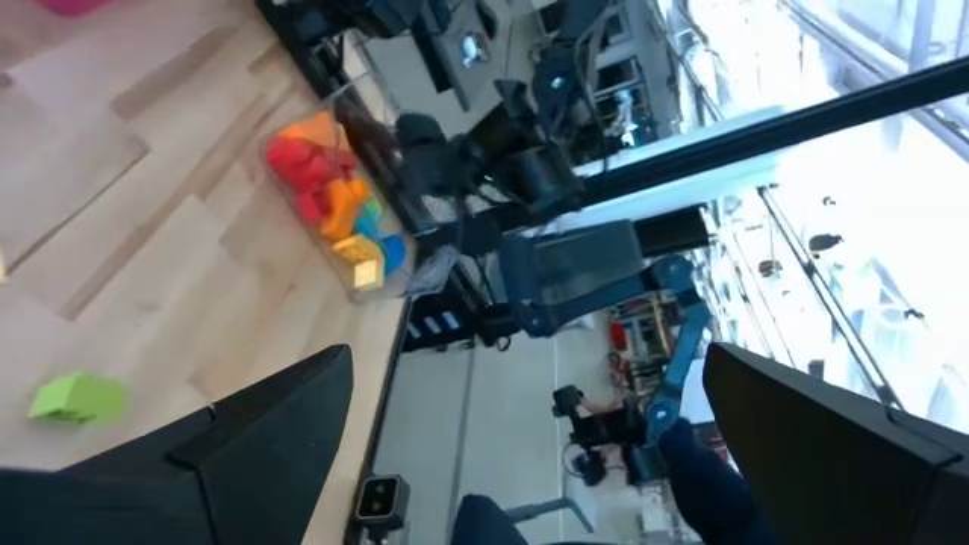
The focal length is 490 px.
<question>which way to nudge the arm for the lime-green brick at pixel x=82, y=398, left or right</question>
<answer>Hmm, left.</answer>
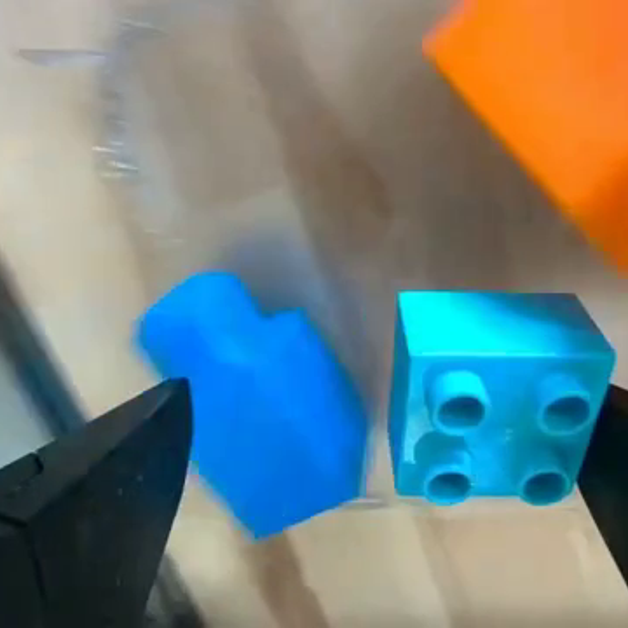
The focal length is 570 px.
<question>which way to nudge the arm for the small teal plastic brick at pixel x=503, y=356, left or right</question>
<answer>Hmm, right.</answer>
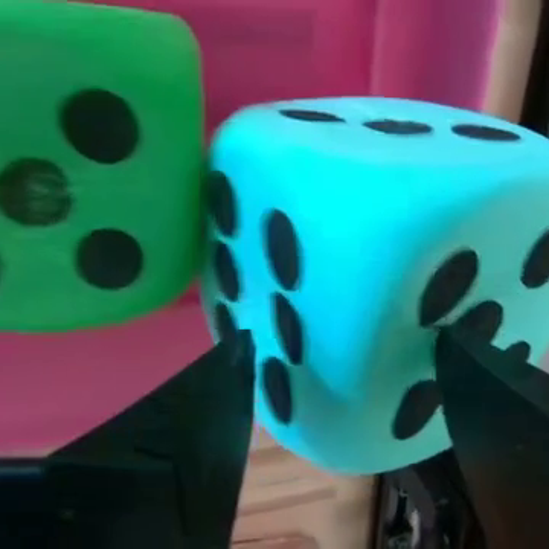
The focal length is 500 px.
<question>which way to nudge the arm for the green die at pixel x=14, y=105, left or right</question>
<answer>Hmm, left.</answer>
